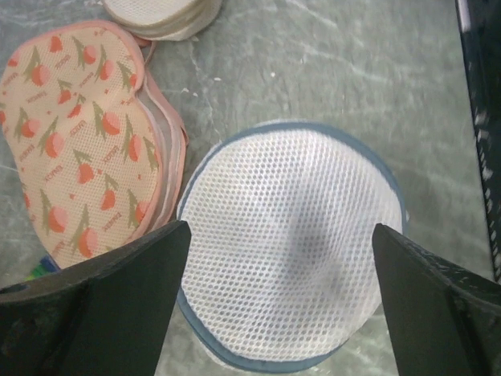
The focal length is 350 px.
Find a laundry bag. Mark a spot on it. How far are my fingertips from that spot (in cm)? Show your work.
Where the fingertips would meet: pixel (280, 231), depth ≈ 14.9 cm
Laundry bag: pixel (93, 127), depth ≈ 37.1 cm
Forward = object depth - fingertip depth = 37.1 - 14.9 = 22.2 cm
Right of the fingertips ≈ -21.1 cm
Down from the fingertips ≈ -8.5 cm
Distance = √(forward² + right² + down²) = √(22.2² + (-21.1)² + (-8.5)²) = 31.8 cm
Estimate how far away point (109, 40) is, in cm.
40.4
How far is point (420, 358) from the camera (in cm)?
9.4
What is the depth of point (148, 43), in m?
0.44
